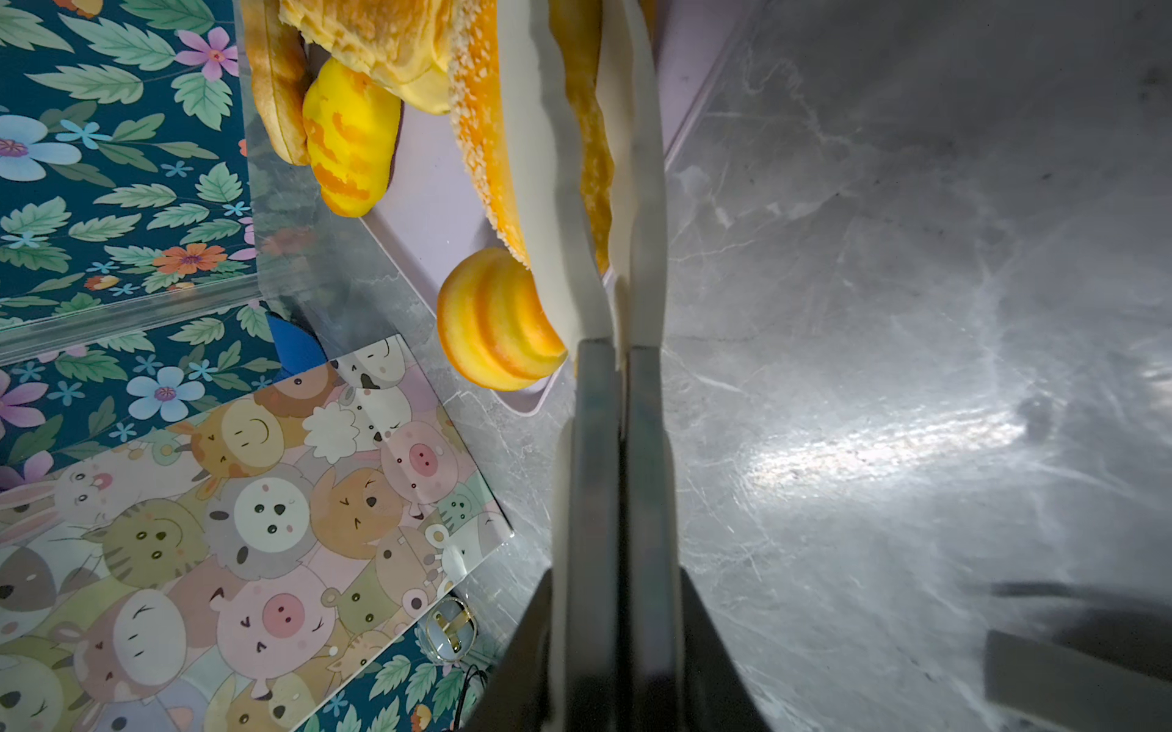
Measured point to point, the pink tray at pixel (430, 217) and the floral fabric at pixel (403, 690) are 84.8 centimetres apart.
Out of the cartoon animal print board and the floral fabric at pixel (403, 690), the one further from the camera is the floral fabric.
